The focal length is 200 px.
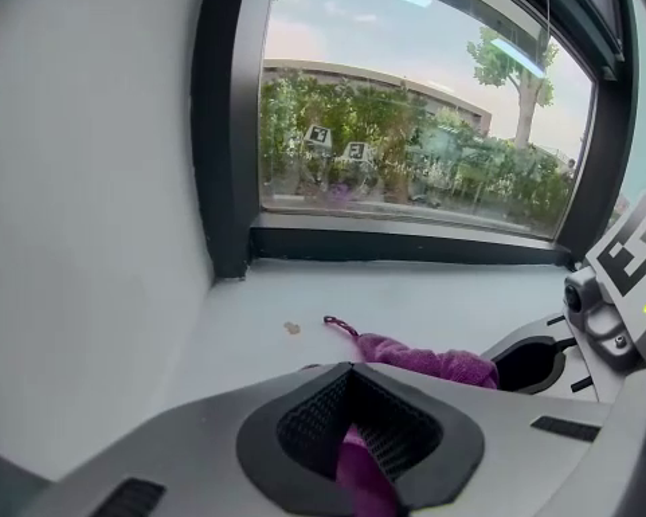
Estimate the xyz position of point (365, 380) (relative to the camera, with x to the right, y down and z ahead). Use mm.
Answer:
(19, 56, 83)

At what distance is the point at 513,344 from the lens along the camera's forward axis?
0.104 m

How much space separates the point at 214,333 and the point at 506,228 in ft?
2.114

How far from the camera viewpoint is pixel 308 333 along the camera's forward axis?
0.201 m

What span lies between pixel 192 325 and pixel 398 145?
0.414 meters

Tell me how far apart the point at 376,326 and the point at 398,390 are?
0.153m

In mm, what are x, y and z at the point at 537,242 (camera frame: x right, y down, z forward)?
(584, -51, 380)

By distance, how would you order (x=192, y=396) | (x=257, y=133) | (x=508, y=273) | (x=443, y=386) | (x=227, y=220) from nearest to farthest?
(x=443, y=386) → (x=192, y=396) → (x=227, y=220) → (x=257, y=133) → (x=508, y=273)

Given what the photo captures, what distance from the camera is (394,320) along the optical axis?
0.224m

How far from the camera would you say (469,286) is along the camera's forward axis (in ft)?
0.931

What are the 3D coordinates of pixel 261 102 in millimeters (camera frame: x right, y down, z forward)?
(-98, -235, 265)

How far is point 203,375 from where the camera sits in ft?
0.497

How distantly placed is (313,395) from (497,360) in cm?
14.0

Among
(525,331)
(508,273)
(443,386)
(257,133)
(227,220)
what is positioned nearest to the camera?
(443,386)

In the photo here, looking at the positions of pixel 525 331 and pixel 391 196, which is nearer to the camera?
pixel 525 331

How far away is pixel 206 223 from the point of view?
224 mm

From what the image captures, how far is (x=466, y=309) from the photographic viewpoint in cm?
24.0

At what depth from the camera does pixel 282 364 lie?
16.9cm

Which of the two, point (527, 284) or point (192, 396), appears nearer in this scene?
point (192, 396)

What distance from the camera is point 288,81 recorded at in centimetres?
28.0

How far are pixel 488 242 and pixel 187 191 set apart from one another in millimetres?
480

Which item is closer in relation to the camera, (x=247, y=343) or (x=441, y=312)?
(x=247, y=343)

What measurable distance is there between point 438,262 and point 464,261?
6.1cm
